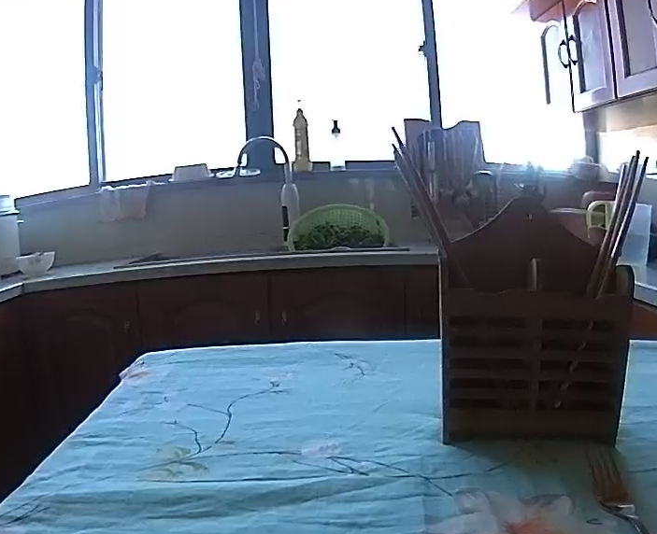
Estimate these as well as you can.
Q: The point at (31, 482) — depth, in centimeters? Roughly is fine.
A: 36 centimeters
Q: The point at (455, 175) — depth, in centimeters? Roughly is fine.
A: 198 centimeters
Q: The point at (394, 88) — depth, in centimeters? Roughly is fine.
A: 222 centimeters
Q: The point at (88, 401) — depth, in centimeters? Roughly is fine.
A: 154 centimeters
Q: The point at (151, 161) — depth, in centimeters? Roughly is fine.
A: 222 centimeters
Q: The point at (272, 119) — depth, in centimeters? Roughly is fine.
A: 221 centimeters
